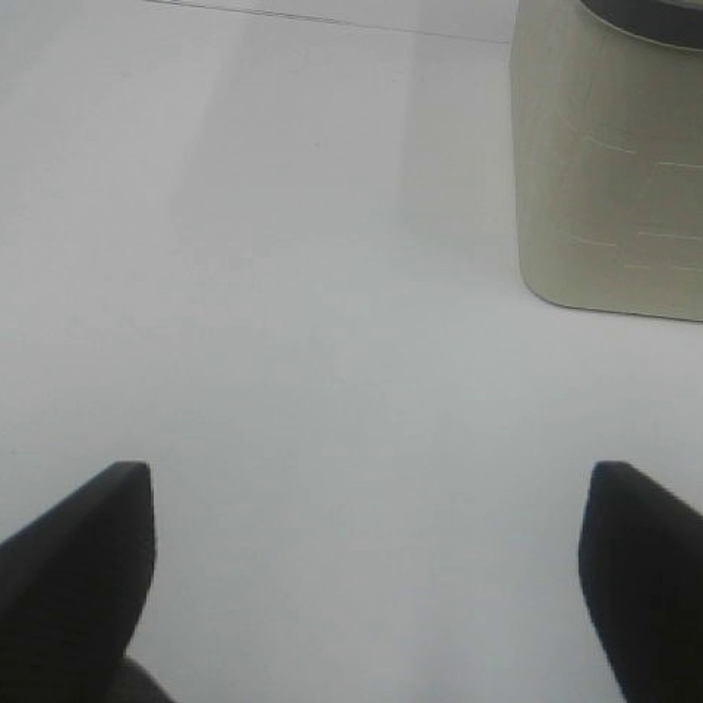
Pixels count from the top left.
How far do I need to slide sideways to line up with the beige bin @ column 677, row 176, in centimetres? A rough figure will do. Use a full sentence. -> The arm's lateral step to align the jaws with the beige bin @ column 677, row 176 is 16 cm to the right.
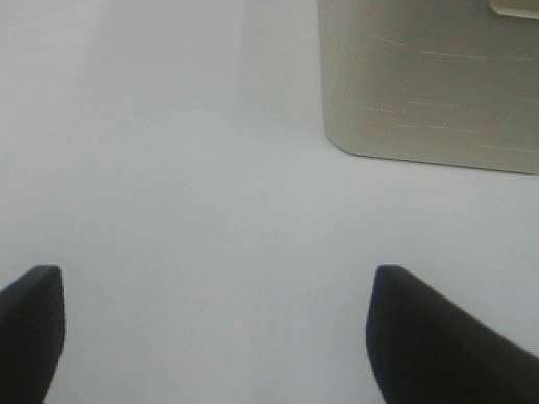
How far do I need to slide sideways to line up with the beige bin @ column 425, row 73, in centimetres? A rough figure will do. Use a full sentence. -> The arm's lateral step to align the jaws with the beige bin @ column 425, row 73 is 16 cm to the right.
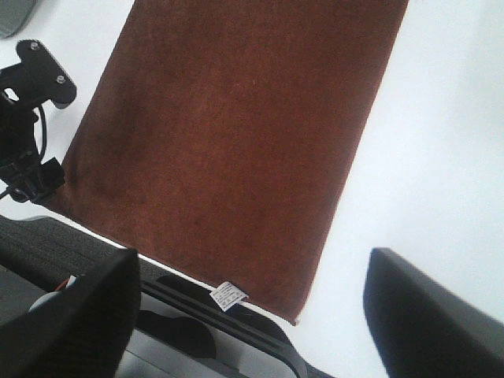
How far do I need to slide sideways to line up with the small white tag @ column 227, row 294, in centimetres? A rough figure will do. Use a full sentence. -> The arm's lateral step to align the jaws with the small white tag @ column 227, row 294 is 2 cm to the left.
